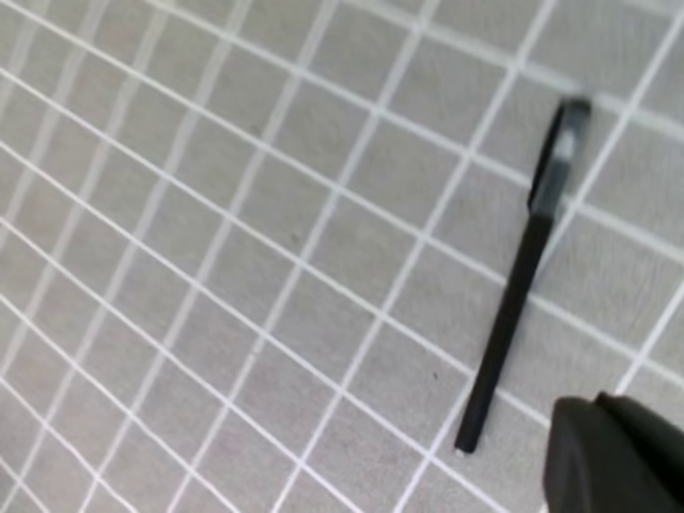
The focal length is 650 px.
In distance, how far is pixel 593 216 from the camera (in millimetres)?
244

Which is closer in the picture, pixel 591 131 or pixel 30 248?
pixel 591 131

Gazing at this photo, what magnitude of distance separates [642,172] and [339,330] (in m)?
0.135

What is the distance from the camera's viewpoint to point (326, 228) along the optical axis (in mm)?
292

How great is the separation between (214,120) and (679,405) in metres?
0.237

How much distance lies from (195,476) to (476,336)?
0.505 ft

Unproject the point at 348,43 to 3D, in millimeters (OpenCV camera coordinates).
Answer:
(8, -104, 292)

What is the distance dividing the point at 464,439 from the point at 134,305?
0.183m

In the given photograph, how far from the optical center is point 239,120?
0.316 m

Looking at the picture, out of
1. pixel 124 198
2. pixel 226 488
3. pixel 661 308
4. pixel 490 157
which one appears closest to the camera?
pixel 661 308

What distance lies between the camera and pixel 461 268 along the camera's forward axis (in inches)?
10.40

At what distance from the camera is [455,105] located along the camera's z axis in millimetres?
269

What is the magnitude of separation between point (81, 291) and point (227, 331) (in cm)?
9.8

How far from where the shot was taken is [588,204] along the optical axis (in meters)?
0.245

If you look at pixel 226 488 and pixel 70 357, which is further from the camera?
pixel 70 357

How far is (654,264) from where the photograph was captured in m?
0.234

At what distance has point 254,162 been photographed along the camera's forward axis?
12.26 inches

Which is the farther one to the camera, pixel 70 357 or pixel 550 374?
pixel 70 357

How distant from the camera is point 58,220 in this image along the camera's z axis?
0.367 metres

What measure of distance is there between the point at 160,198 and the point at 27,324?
4.54 inches

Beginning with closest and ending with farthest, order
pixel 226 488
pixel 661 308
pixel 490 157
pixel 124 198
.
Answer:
pixel 661 308 < pixel 490 157 < pixel 226 488 < pixel 124 198

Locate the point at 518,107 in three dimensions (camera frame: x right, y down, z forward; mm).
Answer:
(74, -66, 258)

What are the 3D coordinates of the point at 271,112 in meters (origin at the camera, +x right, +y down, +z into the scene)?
(-0.028, -0.077, 0.309)
